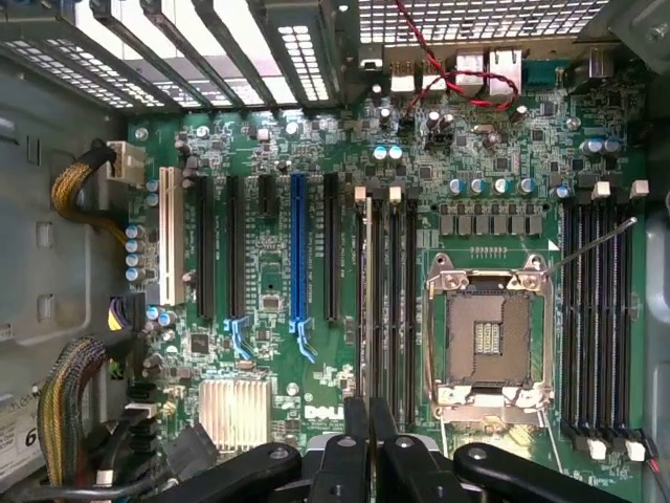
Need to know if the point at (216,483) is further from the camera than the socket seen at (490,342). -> No.
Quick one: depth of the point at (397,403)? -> ~0.255 meters.
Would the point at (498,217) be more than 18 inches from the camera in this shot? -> No.
